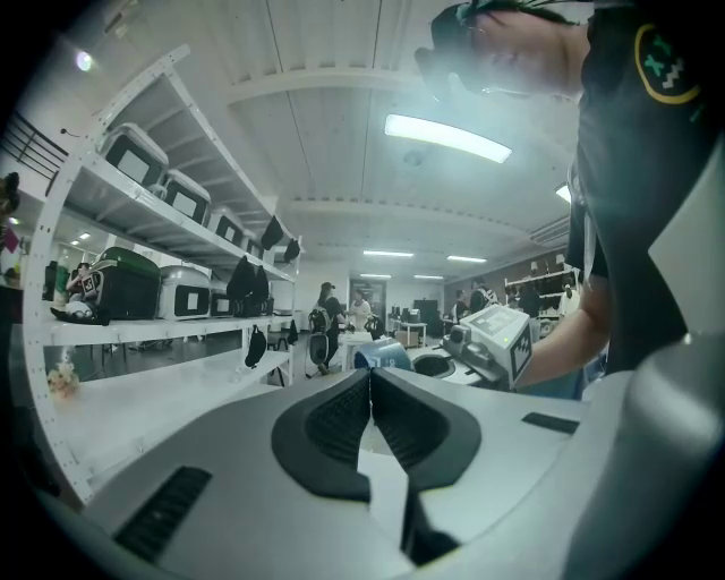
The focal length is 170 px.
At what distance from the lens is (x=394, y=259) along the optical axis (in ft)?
16.476

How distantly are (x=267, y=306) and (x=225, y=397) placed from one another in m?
0.966

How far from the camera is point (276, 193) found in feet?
6.735

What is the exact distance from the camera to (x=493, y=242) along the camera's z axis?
375.5 centimetres

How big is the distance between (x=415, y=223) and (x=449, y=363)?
348.2 centimetres

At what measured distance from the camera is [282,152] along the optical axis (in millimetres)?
1579

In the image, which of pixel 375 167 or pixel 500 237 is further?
pixel 500 237

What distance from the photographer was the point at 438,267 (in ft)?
16.478

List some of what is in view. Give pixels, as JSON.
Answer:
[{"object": "blue roll", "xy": [383, 356]}]

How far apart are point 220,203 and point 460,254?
5.290 m

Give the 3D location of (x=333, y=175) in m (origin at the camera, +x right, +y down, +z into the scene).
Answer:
(-0.423, -1.524, 2.044)

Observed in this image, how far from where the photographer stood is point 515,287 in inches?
139.61

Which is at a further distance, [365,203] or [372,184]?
[365,203]

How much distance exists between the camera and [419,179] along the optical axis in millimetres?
2076

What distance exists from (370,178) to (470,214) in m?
2.022

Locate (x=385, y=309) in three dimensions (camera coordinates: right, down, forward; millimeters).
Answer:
(628, 671, 5116)

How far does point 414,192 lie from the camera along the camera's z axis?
7.740ft

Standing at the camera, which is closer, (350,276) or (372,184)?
(372,184)
